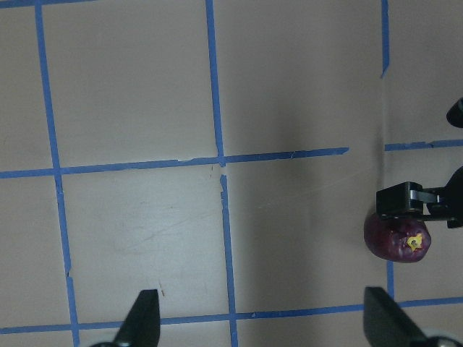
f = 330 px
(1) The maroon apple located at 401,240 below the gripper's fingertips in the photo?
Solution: No.
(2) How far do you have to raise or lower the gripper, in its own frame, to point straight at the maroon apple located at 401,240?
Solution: 2.2 inches down.
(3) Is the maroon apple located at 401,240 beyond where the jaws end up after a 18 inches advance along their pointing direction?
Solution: No.
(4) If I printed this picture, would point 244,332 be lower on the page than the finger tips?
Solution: Yes.
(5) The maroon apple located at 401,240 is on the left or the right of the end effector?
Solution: Right.
